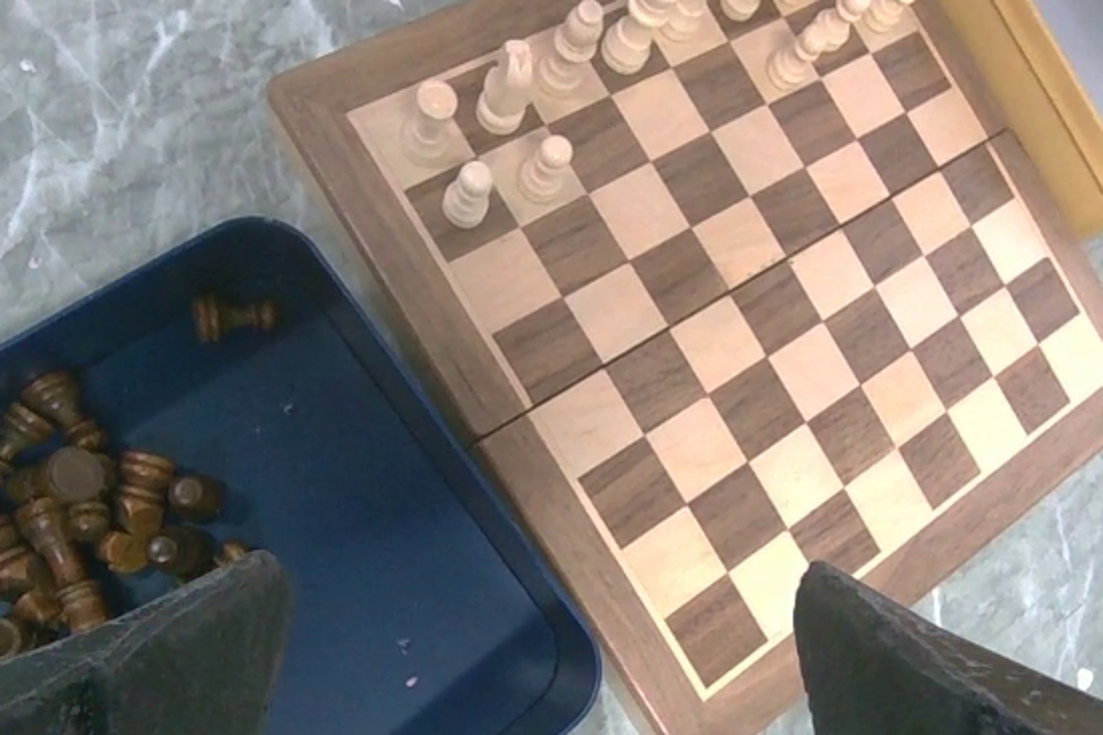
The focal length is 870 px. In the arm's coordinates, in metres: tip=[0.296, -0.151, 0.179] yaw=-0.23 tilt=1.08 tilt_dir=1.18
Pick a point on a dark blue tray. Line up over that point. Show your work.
Dark blue tray: at (441, 661)
Spot straight below the gripper: (415, 592)
Error right in the picture ≈ 0.010 m
Error up in the picture ≈ -0.024 m
Picture right, in the arm's axes = (cos(yaw), sin(yaw)) = (cos(-0.23), sin(-0.23)) = (0.974, -0.228)
Picture up, in the arm's axes = (-sin(yaw), cos(yaw)) = (0.228, 0.974)
Move = error right · picture right + error up · picture up = 0.010 · (0.974, -0.228) + (-0.024) · (0.228, 0.974) = (0.004, -0.026) m
Goal = tip + move = (0.296, -0.151) + (0.004, -0.026) = (0.300, -0.177) m
Distance to move = √(0.004² + (-0.026)²) = 0.026 m
Lined up to begin with (within 0.02 m)? 0.026 ≥ 0.02, so no
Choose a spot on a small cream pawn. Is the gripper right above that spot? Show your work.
Small cream pawn: at (465, 204)
Spot straight below the gripper: (415, 592)
Error right in the picture ≈ 0.007 m
Error up in the picture ≈ 0.132 m
Picture right, in the arm's axes = (cos(yaw), sin(yaw)) = (cos(-0.23), sin(-0.23)) = (0.974, -0.228)
Picture up, in the arm's axes = (-sin(yaw), cos(yaw)) = (0.228, 0.974)
Move = error right · picture right + error up · picture up = 0.007 · (0.974, -0.228) + 0.132 · (0.228, 0.974) = (0.037, 0.127) m
Goal = tip + move = (0.296, -0.151) + (0.037, 0.127) = (0.333, -0.024) m
Distance to move = √(0.037² + 0.127²) = 0.132 m
Lined up (within 0.02 m)? 0.132 ≥ 0.02, so no
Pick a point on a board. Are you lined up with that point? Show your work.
Board: at (773, 351)
Spot straight below the gripper: (415, 592)
Error right in the picture ≈ 0.131 m
Error up in the picture ≈ 0.095 m
Picture right, in the arm's axes = (cos(yaw), sin(yaw)) = (cos(-0.23), sin(-0.23)) = (0.974, -0.228)
Picture up, in the arm's axes = (-sin(yaw), cos(yaw)) = (0.228, 0.974)
Move = error right · picture right + error up · picture up = 0.131 · (0.974, -0.228) + 0.095 · (0.228, 0.974) = (0.149, 0.063) m
Goal = tip + move = (0.296, -0.151) + (0.149, 0.063) = (0.445, -0.088) m
Distance to move = √(0.149² + 0.063²) = 0.162 m
Lined up (within 0.02 m)? 0.162 ≥ 0.02, so no
